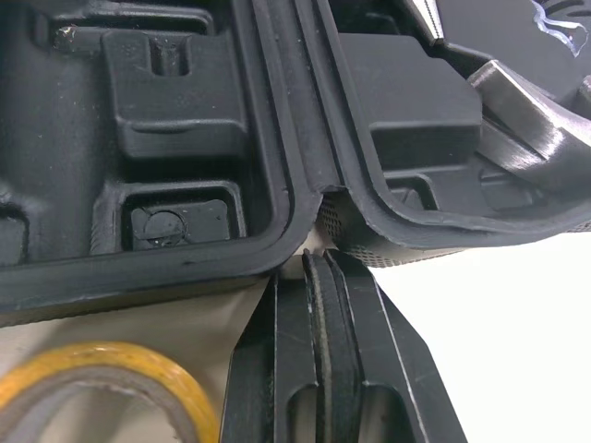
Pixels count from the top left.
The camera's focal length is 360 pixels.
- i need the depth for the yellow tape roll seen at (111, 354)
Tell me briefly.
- The yellow tape roll seen at (111, 354) sits about 63 millimetres away.
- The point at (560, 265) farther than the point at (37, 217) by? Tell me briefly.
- 40 millimetres, approximately.
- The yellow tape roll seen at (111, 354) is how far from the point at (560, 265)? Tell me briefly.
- Around 135 millimetres, point to point.
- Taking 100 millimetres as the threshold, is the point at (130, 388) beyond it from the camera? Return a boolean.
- False
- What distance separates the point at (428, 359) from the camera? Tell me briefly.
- Its depth is about 61 millimetres.
